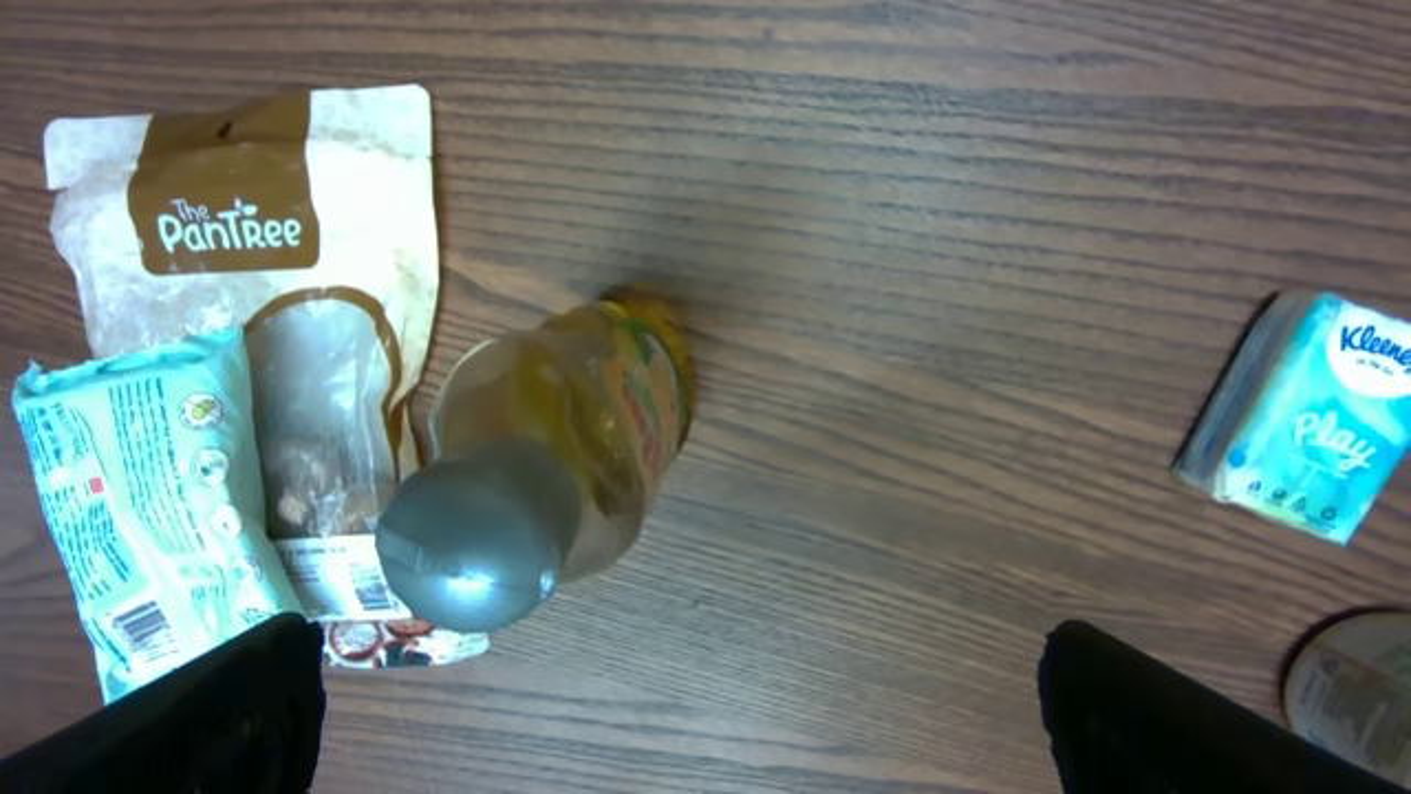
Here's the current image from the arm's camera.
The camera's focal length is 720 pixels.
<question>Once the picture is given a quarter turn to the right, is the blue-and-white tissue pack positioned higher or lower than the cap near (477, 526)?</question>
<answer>Lower.</answer>
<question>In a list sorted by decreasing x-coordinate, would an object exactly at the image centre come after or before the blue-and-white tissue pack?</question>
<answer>After.</answer>
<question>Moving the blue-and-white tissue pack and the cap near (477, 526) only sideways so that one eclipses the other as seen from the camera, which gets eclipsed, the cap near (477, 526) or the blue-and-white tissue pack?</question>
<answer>The blue-and-white tissue pack.</answer>
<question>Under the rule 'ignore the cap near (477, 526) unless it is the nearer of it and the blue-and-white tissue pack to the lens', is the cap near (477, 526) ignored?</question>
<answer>No.</answer>
